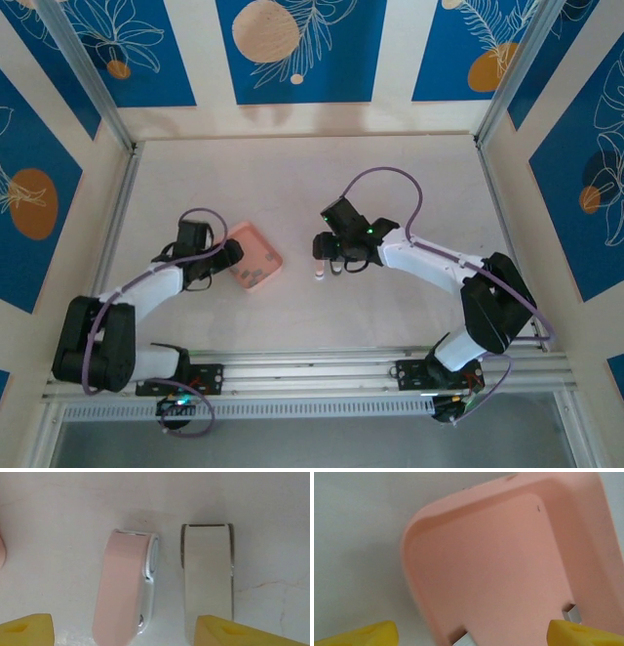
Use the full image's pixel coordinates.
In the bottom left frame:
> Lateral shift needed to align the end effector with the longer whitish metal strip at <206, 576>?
right by 3.9 centimeters
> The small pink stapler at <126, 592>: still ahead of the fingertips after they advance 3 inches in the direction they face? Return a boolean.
false
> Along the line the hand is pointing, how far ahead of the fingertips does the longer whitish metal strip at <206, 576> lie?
approximately 4.3 centimeters
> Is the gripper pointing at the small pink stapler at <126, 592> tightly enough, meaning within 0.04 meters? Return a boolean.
true
